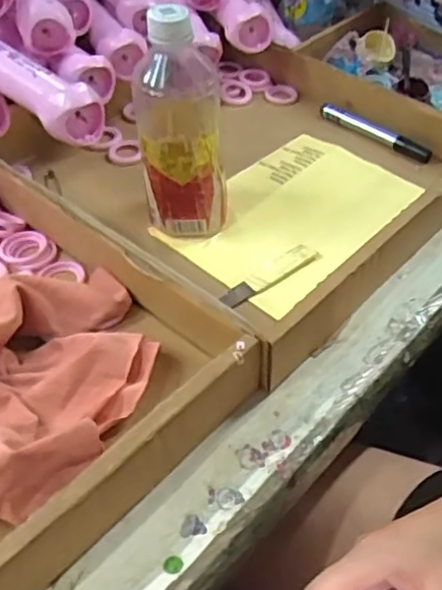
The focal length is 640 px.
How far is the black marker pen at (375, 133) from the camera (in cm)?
68.2
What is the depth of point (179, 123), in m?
0.478
